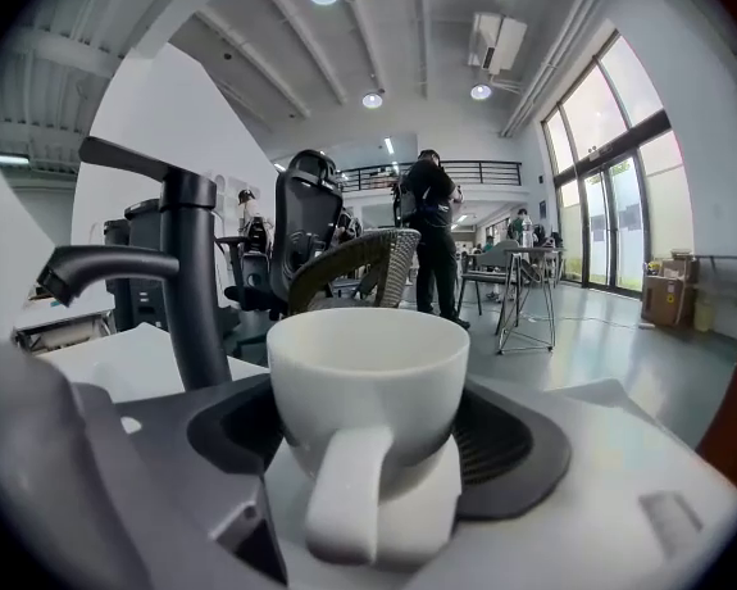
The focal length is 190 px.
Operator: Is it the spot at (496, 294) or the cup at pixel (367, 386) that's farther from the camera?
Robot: The spot at (496, 294)
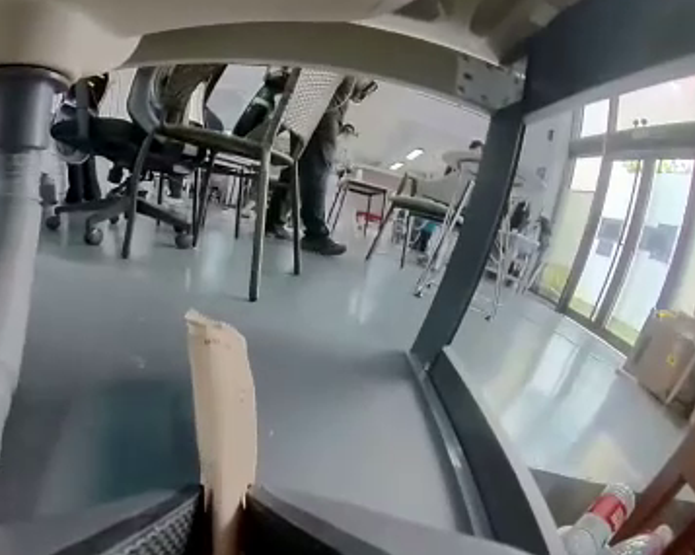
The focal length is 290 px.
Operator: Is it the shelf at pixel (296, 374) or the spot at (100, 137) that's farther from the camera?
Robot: The spot at (100, 137)
